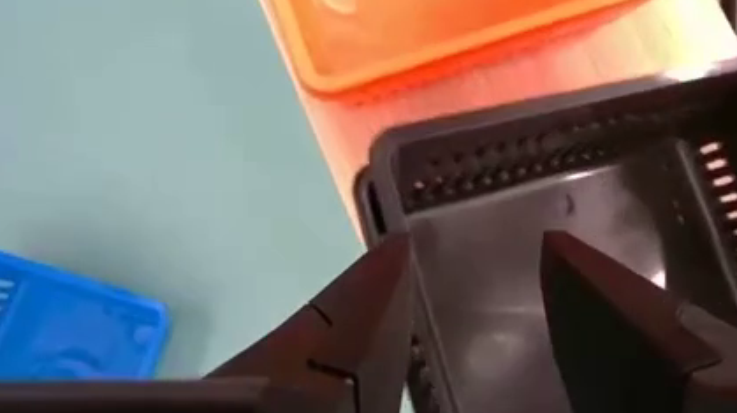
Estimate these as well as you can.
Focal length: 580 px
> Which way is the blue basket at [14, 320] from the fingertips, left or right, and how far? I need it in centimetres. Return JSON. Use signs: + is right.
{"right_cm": -25.1}
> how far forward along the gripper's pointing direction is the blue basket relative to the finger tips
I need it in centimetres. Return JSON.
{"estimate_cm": 17.6}
